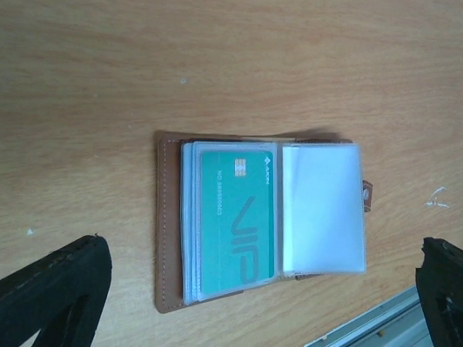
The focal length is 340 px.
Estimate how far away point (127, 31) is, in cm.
19.6
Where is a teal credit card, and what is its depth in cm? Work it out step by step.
Location: (238, 181)
Edge pixels: (237, 151), (238, 288)
Size in the image = √((238 − 237)² + (288 − 151)²) = 137 px
True size ≈ 8.6 cm
Distance from the camera = focal length × true size ÷ size in the image = 340 × 8.6 ÷ 137 = 21.3 cm
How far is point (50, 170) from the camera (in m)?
0.171
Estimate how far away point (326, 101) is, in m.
0.281
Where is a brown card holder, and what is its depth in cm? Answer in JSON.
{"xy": [170, 142], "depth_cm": 20.2}
